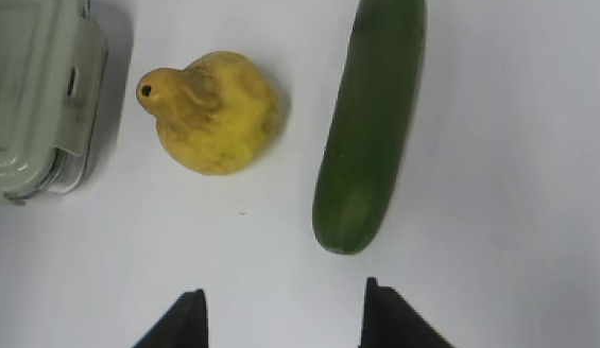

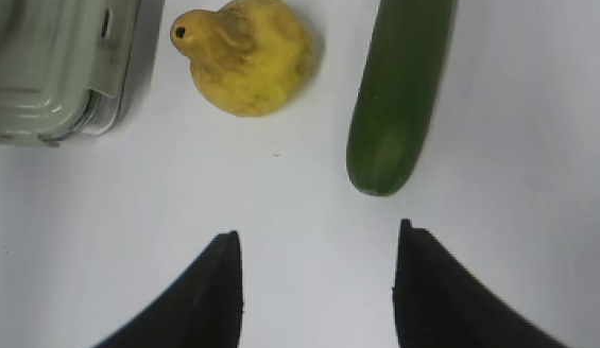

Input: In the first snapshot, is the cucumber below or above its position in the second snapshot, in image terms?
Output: below
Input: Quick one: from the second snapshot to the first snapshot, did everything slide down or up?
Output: down
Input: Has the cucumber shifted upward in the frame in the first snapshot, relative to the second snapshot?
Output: no
